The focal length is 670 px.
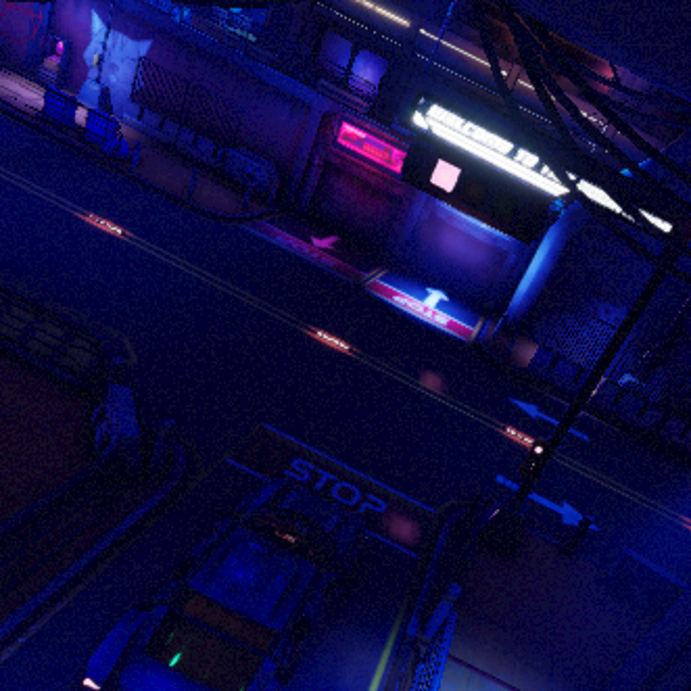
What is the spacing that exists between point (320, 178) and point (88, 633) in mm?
25313

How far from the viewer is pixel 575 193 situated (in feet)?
29.3

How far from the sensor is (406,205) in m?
29.9

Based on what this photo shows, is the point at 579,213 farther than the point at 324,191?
No

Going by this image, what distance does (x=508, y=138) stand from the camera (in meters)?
11.4

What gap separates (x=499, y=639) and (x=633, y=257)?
19186mm

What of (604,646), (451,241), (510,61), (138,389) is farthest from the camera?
(510,61)

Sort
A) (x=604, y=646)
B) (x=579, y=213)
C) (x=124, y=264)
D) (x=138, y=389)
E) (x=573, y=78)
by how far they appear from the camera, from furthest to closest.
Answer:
(x=579, y=213) → (x=124, y=264) → (x=138, y=389) → (x=604, y=646) → (x=573, y=78)

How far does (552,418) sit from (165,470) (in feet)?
45.1

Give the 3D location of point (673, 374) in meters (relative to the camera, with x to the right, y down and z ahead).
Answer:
(11.48, 1.05, 22.25)

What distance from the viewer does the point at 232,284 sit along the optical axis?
21.0m

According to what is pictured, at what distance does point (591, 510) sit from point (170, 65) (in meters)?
25.8

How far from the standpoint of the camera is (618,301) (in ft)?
85.9

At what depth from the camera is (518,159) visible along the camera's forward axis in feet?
37.7

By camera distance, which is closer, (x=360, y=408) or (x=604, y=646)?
(x=604, y=646)

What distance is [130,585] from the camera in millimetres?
9454

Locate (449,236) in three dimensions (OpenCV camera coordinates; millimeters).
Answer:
(4774, -4597, 30170)

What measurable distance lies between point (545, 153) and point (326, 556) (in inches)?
243

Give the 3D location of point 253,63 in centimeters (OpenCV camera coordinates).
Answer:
(-350, -1124, 3009)

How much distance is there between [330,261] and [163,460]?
1657 cm

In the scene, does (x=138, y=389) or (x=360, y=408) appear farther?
(x=360, y=408)

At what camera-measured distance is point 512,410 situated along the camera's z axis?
20616mm

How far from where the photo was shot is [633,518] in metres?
17.0
